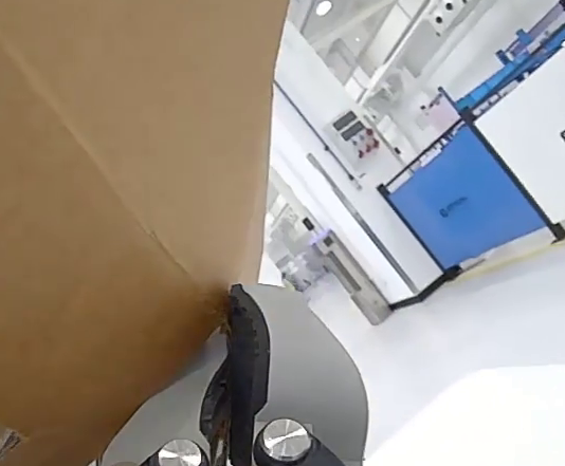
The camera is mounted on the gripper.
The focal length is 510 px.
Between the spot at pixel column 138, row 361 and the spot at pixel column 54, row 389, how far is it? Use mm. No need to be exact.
17 mm

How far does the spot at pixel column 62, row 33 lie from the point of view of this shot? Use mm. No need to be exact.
82 mm

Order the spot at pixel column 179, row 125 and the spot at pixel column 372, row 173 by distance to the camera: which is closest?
the spot at pixel column 179, row 125

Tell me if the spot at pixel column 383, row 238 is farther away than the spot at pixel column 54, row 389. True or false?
true

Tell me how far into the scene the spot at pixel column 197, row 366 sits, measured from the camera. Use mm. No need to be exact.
109 mm

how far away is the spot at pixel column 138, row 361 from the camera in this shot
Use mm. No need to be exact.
103 mm

